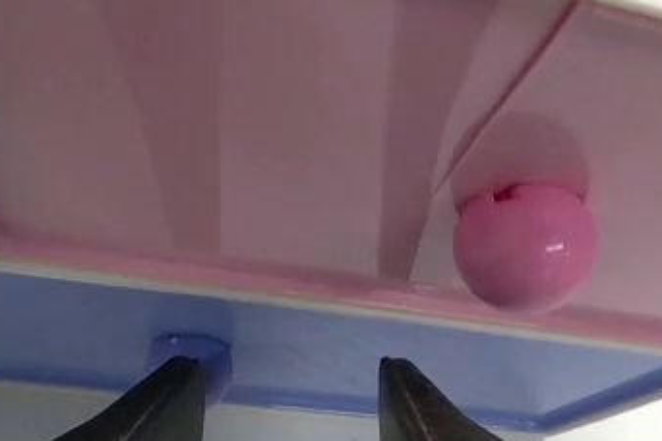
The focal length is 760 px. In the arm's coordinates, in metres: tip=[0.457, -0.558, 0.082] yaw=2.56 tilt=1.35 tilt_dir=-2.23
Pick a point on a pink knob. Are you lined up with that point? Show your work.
Pink knob: pixel (527, 238)
Spot straight below the gripper: (289, 371)
Offset right in the picture ≈ 0.012 m
Offset up in the picture ≈ -0.003 m
Picture right, in the arm's axes = (cos(yaw), sin(yaw)) = (cos(2.56), sin(2.56)) = (-0.836, 0.549)
Picture up, in the arm's axes = (-sin(yaw), cos(yaw)) = (-0.549, -0.836)
Move = offset right × picture right + offset up × picture up = 0.012 × (-0.836, 0.549) + (-0.003) × (-0.549, -0.836) = (-0.008, 0.009) m
Target = tip + move = (0.457, -0.558) + (-0.008, 0.009) = (0.449, -0.549) m
Length of the move = √((-0.008)² + 0.009²) = 0.012 m
Lined up (within 0.02 m)? 0.012 < 0.02, so yes
